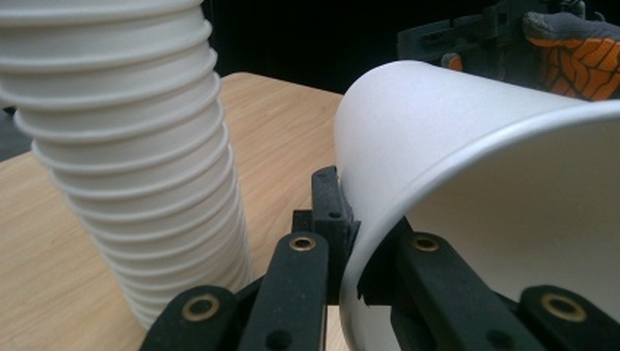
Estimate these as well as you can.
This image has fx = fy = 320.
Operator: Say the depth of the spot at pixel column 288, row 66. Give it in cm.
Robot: Approx. 132.4cm.
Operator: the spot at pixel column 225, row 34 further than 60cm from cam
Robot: Yes.
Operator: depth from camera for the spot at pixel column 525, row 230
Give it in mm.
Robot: Approx. 141mm.
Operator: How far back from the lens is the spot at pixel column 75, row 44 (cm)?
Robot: Approx. 10.7cm.
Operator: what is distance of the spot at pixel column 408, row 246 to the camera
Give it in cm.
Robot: Approx. 7.1cm.
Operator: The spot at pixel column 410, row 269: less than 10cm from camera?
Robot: Yes.
